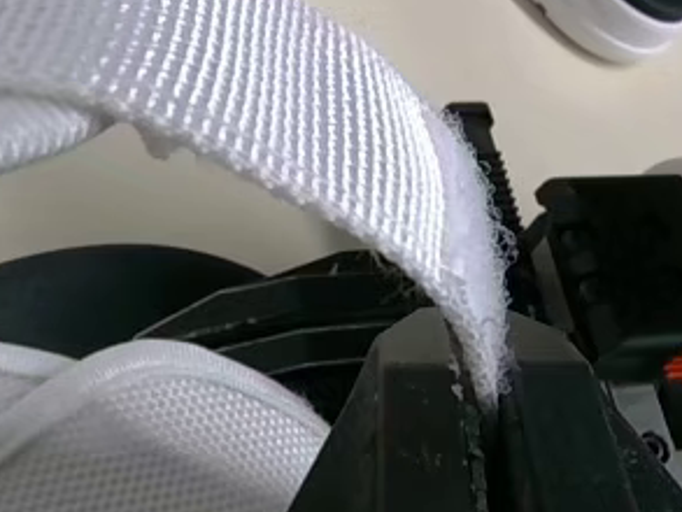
Question: Say the depth of the surface at 343,75. (Unit: inches) Round it.
Answer: 3 in

Question: The surface at 252,50 is how far from the camera, in inches? Round it.
Answer: 3 in

Question: Tell me the distance from the viewpoint to the surface at 240,322. (Unit: inches) Round it.
Answer: 6 in

